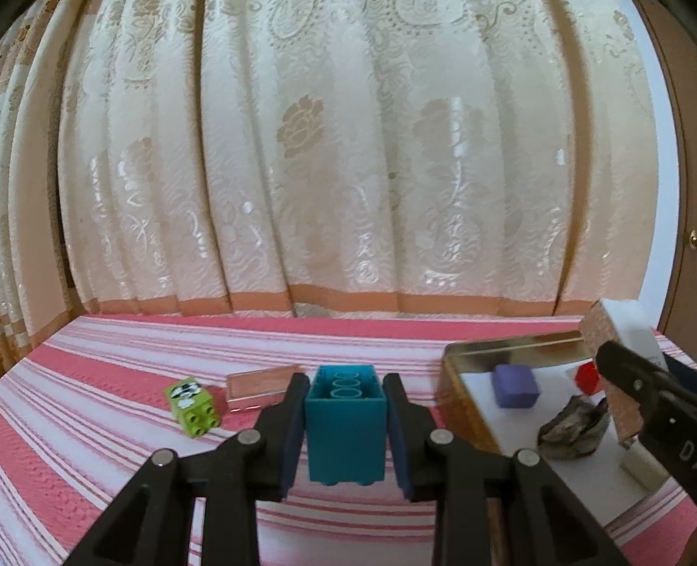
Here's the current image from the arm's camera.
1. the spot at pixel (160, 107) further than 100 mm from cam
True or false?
True
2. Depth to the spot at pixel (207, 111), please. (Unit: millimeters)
295 mm
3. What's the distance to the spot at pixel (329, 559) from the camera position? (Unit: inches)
4.2 in
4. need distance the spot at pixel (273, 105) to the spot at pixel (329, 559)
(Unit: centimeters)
47.8 cm
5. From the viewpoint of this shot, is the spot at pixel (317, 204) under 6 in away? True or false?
False
